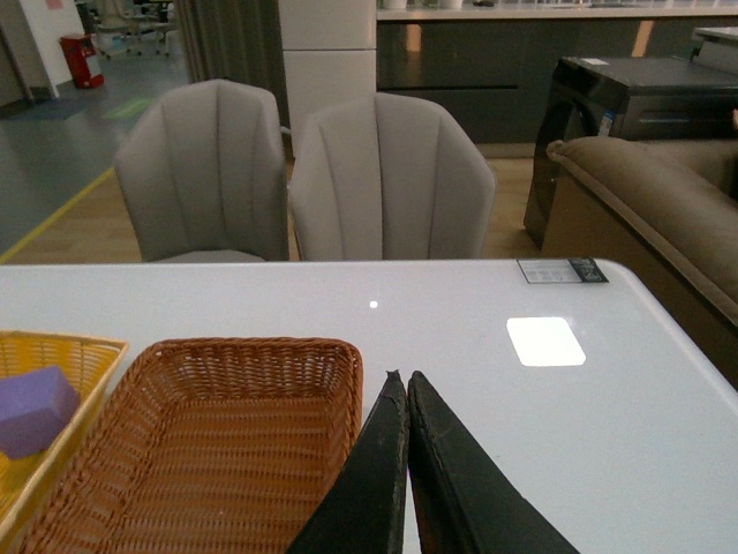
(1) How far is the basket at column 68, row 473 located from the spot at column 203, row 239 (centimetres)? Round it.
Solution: About 101 cm, straight-line.
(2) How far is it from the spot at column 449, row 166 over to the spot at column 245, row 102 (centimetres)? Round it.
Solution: They're about 52 cm apart.
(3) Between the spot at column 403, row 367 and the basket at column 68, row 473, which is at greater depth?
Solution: Looks like the spot at column 403, row 367.
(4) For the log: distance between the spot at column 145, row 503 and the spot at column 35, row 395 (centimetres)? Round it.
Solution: About 16 cm apart.
